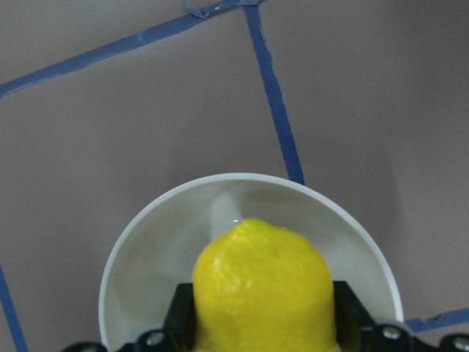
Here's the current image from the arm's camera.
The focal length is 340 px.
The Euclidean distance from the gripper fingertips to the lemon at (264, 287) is 1 in.
